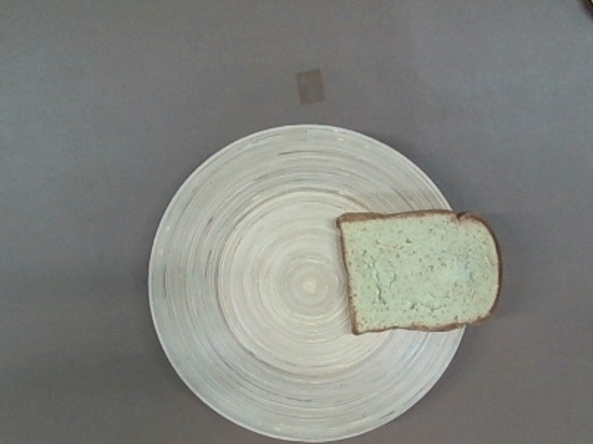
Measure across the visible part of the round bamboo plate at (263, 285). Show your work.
Actual span ≈ 29.9 cm
Edge pixels: (285, 128), (318, 441)
Span in pixels = √((318 − 285)² + (441 − 128)²) = 315 px
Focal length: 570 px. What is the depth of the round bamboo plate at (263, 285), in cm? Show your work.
Depth = focal length × actual span ÷ span in pixels = 570 × 29.9 ÷ 315 = 54.1 cm
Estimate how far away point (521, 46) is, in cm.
53.3
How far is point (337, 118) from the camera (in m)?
0.547
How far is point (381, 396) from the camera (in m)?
0.554
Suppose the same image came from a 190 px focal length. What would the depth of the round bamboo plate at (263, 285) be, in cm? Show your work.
Depth = focal length × actual span ÷ span in pixels = 190 × 29.9 ÷ 315 = 18.0 cm
